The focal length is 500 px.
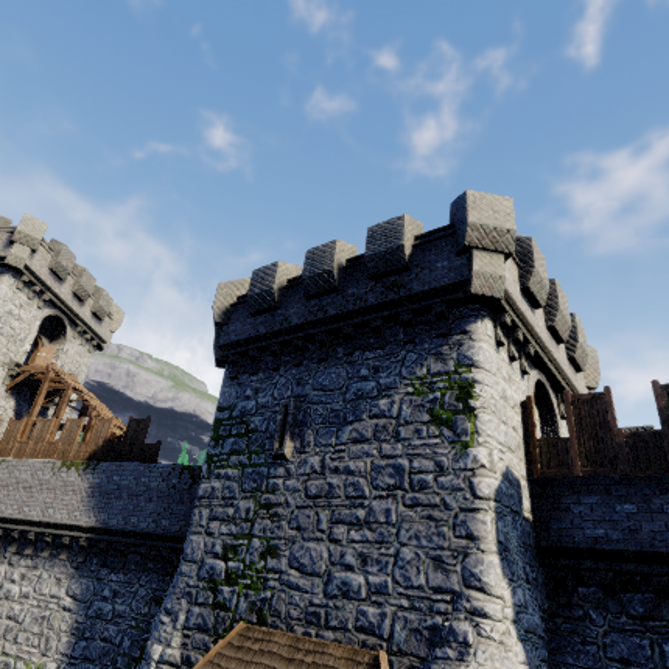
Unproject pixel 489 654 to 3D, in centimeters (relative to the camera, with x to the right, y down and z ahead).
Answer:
(290, 605, 989)

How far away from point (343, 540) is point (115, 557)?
1126cm

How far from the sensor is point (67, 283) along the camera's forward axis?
3071 centimetres

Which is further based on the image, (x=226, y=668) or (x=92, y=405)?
(x=92, y=405)

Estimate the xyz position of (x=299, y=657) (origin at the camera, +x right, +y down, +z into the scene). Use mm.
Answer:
(-836, 7338, 11594)

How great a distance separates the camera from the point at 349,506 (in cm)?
1295

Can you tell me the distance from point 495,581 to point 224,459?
357 inches

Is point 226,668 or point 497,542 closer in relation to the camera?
point 497,542

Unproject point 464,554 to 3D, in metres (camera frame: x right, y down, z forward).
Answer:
(2.70, 4.63, 10.88)

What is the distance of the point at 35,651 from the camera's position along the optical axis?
18.3 m

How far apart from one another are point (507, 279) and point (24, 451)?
23.2m

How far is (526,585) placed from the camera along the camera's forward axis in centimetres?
1102

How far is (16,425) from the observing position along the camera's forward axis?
80.9ft

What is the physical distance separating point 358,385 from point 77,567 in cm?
1418

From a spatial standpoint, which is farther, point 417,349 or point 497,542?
point 417,349

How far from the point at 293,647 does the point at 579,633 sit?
6.54 metres

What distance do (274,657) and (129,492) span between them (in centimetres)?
1032

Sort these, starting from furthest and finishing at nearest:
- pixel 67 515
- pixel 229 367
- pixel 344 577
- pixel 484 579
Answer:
pixel 67 515
pixel 229 367
pixel 344 577
pixel 484 579

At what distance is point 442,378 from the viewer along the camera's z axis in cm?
1303

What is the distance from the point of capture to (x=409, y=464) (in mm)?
12509

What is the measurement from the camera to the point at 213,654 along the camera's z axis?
41.6 ft

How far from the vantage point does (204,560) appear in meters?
14.9

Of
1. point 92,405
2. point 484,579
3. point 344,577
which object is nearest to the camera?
point 484,579
